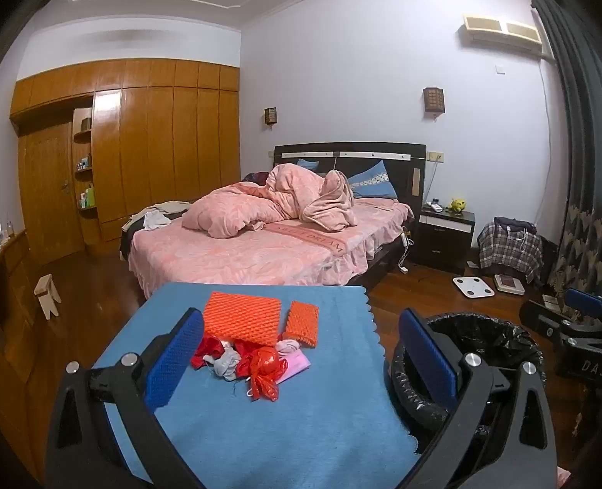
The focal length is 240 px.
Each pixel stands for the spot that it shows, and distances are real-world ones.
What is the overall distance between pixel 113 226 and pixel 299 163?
249.2 cm

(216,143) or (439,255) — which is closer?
(439,255)

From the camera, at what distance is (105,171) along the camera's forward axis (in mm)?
2029

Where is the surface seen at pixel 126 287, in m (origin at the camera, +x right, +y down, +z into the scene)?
(-1.562, 0.382, 1.674)

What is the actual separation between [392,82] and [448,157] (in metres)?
0.935

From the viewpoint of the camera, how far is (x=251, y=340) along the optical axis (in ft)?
1.228

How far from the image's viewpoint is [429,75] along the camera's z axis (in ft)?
5.178

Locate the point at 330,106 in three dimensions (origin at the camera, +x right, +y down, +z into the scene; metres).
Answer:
(0.340, -1.574, 2.377)

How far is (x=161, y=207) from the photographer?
168.0 centimetres

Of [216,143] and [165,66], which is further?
[216,143]

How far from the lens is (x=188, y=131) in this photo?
2802 mm

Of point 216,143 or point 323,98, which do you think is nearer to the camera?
point 323,98

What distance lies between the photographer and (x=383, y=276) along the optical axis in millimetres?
1662

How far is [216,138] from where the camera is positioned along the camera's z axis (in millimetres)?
3195

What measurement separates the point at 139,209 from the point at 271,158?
1942mm

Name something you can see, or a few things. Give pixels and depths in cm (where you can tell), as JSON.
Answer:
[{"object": "wooden wardrobe", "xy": [146, 155], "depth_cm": 242.5}, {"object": "white scale", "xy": [474, 288], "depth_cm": 141.0}, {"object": "crumpled red plastic bag", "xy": [264, 372], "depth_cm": 32.8}, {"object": "smaller orange foam net", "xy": [301, 323]}, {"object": "small wooden stool", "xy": [48, 295]}, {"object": "bed", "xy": [262, 247], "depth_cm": 105.4}]

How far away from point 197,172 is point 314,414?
3.464m

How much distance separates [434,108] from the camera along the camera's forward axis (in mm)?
1633
